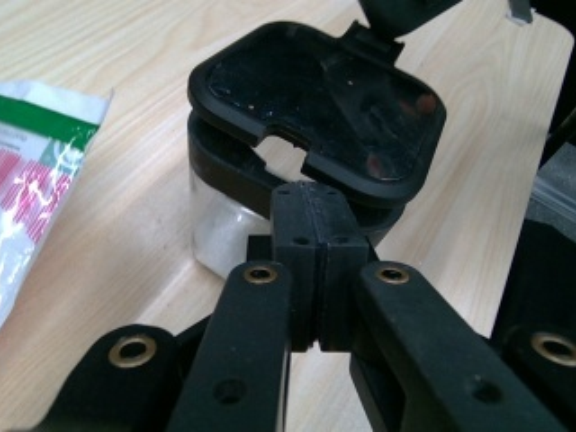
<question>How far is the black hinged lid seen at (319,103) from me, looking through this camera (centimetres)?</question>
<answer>around 12.6 cm</answer>
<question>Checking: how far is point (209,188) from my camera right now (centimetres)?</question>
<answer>around 12.6 cm</answer>
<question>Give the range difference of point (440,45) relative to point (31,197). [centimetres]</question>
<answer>around 20.8 cm</answer>
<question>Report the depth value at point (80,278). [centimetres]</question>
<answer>around 17.0 cm</answer>
